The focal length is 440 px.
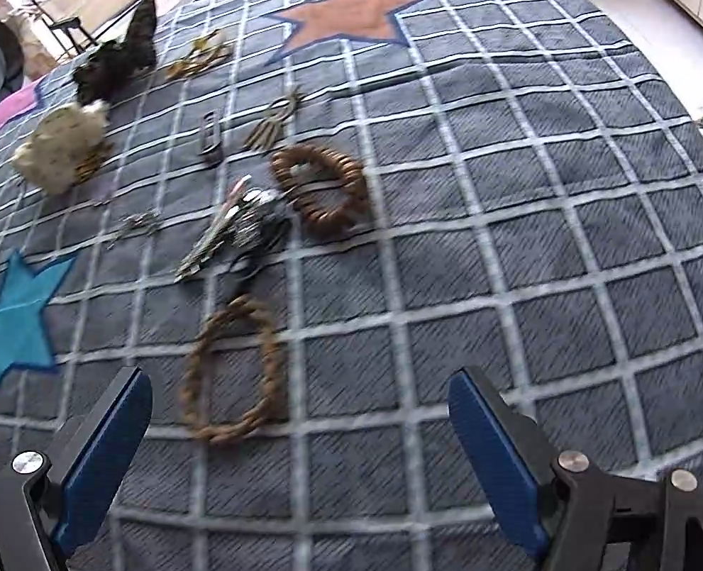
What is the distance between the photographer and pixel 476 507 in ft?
0.442

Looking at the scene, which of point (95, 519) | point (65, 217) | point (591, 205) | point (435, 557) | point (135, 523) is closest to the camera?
point (95, 519)

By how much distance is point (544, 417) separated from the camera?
0.143 metres

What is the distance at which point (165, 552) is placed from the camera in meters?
0.144

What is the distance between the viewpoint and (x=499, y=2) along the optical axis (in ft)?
0.891

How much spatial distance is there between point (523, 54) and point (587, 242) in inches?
5.55

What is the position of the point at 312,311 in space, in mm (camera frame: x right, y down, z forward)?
(-16, 11, 185)

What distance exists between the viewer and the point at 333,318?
0.181 meters

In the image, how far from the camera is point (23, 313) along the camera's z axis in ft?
0.748

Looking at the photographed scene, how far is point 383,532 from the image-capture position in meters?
0.137

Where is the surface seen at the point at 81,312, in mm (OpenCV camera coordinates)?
(-153, 18, 215)

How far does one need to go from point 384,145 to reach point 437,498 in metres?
0.169

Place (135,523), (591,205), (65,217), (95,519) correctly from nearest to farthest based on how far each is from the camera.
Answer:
1. (95,519)
2. (135,523)
3. (591,205)
4. (65,217)

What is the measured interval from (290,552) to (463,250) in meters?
0.139

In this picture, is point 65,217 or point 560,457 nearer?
point 560,457

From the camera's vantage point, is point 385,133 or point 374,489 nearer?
point 374,489

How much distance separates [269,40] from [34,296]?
264 millimetres

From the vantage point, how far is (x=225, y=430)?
0.162 meters

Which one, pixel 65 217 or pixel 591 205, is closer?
pixel 591 205

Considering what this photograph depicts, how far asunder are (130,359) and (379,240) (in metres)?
0.132

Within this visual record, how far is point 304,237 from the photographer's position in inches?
8.03

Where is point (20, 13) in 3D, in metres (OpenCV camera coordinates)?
(-1.340, -1.124, 1.152)
